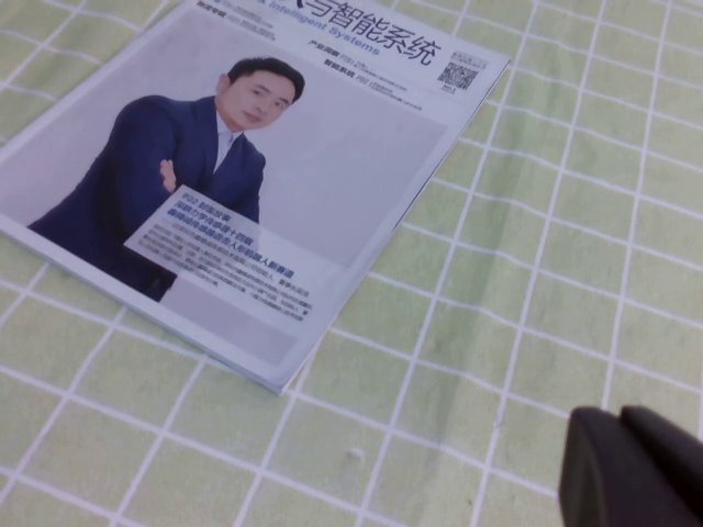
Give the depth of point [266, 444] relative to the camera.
12.1 inches
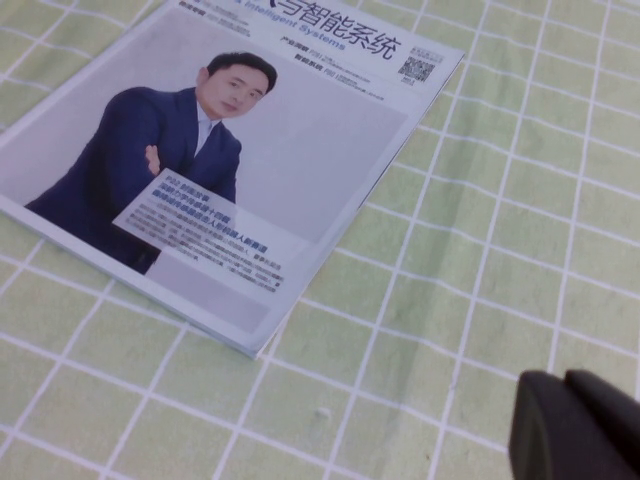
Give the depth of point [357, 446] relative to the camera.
11.9 inches
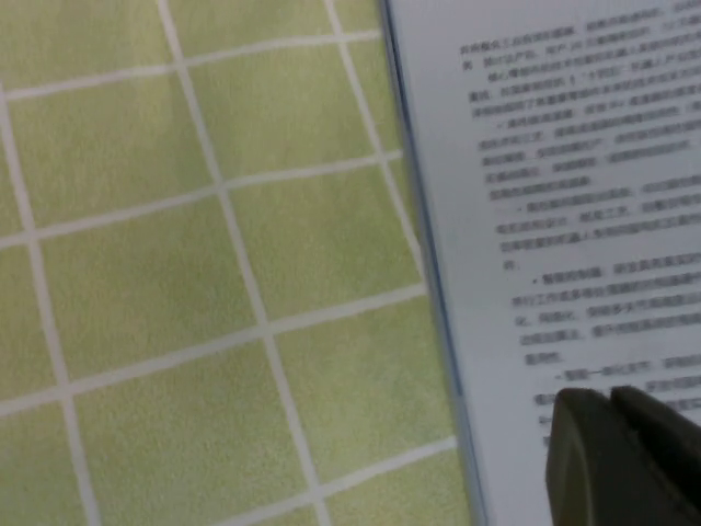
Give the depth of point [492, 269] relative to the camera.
8.2 inches
